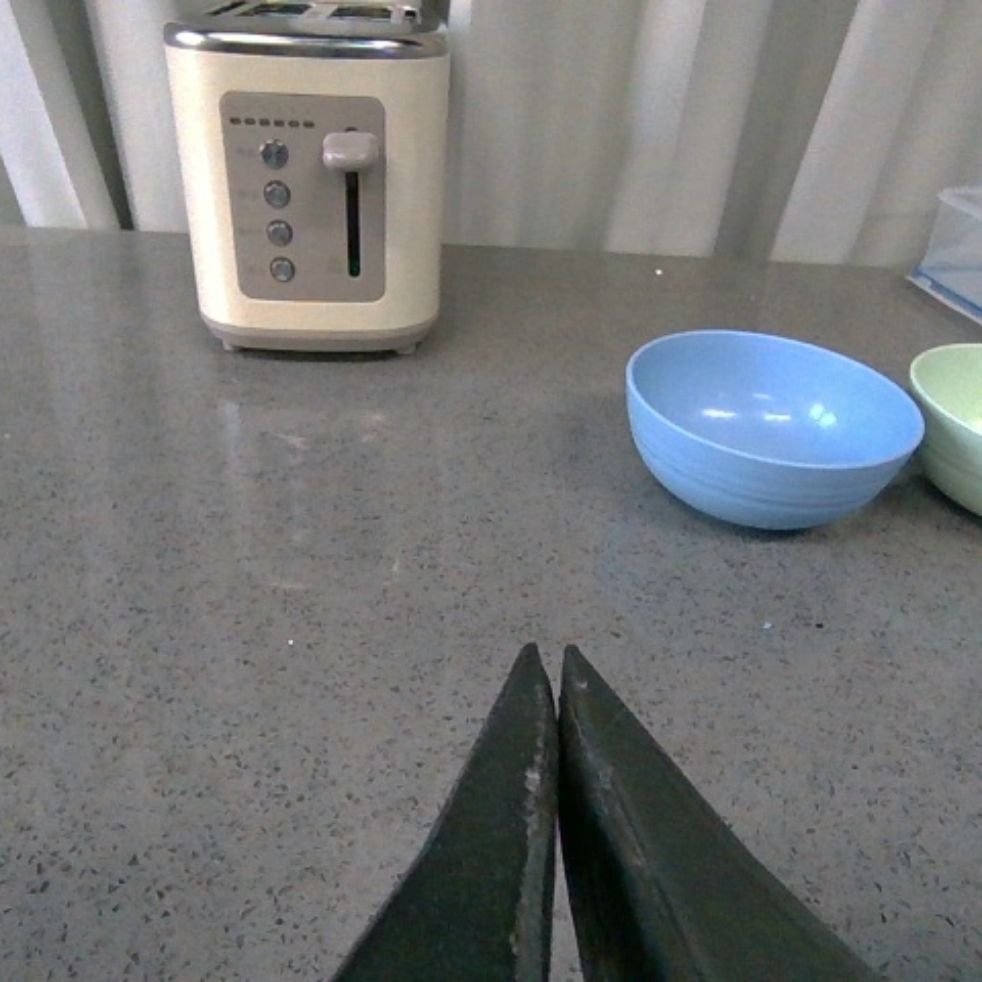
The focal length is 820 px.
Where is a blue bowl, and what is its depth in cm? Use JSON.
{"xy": [770, 430], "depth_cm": 43.2}
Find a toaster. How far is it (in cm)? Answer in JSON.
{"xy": [309, 107], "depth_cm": 41.7}
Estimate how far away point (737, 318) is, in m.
0.618
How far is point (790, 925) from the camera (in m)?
0.060
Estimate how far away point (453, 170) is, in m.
0.686
